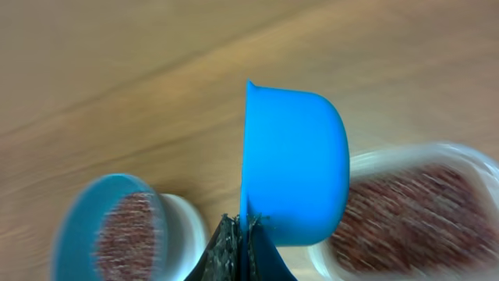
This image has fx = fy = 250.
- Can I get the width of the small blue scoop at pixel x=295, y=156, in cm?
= 4.2
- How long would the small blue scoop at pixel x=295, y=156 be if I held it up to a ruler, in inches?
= 2.6
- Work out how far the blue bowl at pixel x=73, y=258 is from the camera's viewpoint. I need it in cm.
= 32.0
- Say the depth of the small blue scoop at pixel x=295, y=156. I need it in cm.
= 9.7
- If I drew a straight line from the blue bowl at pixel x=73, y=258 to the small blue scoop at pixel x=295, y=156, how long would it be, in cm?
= 35.8
